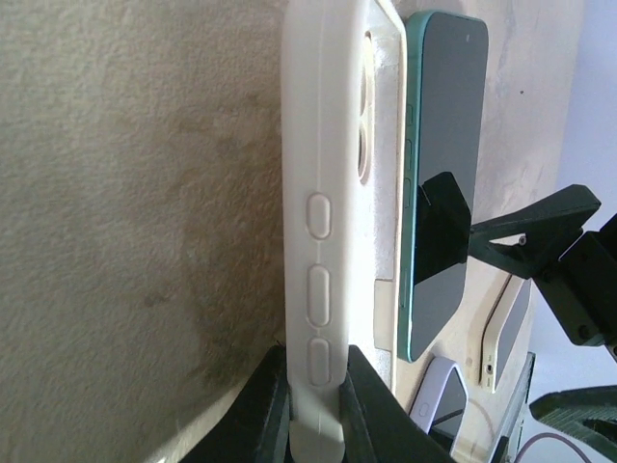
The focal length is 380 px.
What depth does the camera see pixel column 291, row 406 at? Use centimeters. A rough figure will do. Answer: 8
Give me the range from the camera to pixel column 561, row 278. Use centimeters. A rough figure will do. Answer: 23
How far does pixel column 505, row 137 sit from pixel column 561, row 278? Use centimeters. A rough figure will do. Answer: 11
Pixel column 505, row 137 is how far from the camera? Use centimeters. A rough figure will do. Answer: 27
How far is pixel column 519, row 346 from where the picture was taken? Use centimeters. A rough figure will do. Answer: 53
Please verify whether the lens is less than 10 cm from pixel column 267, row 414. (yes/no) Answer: yes
